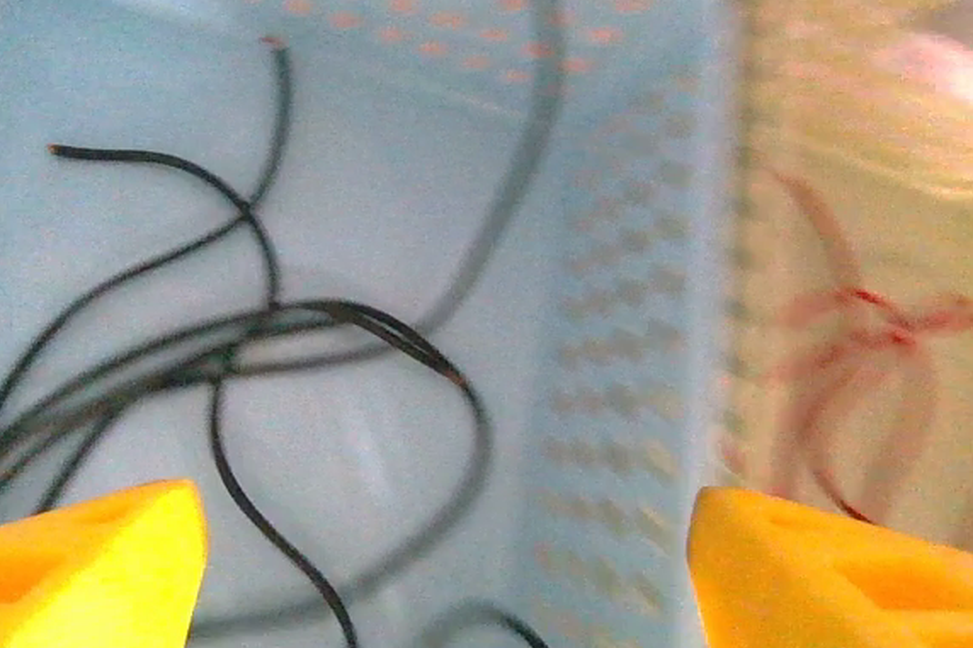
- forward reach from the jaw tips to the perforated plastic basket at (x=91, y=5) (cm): 14.0
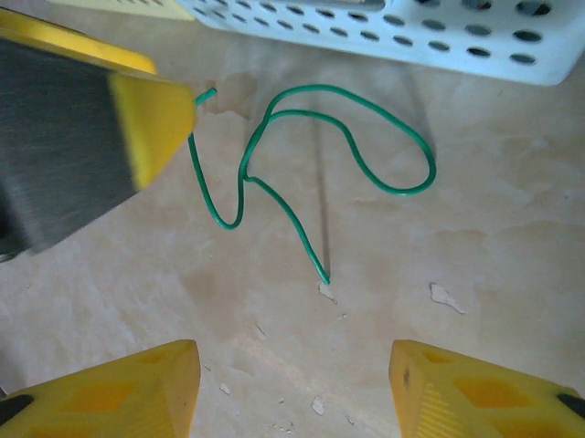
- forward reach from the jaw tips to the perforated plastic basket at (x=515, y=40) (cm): 5.9
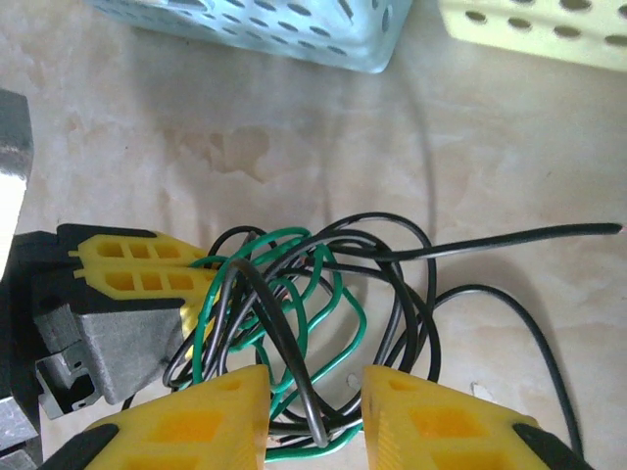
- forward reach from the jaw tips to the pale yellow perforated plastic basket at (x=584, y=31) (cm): 6.4
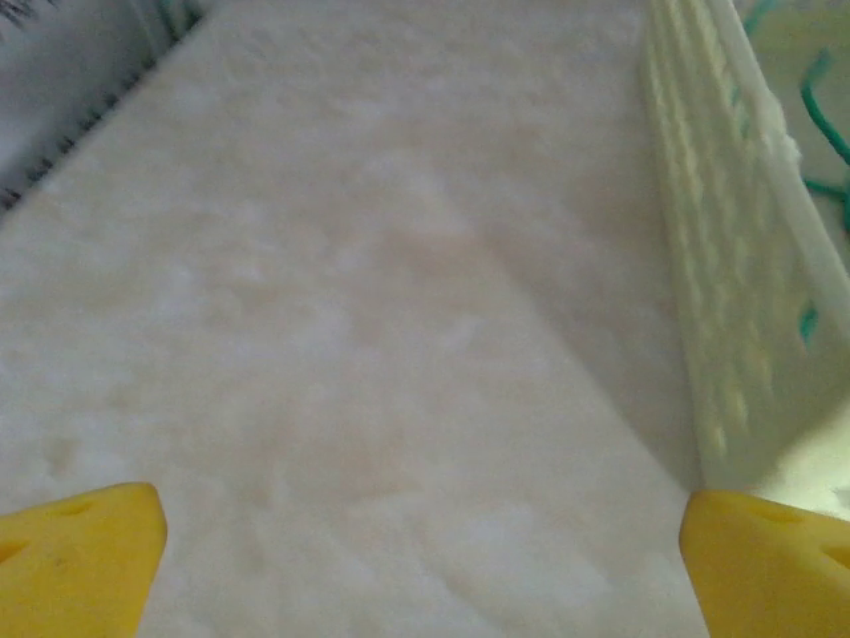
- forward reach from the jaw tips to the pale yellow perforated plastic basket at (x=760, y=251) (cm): 3.5
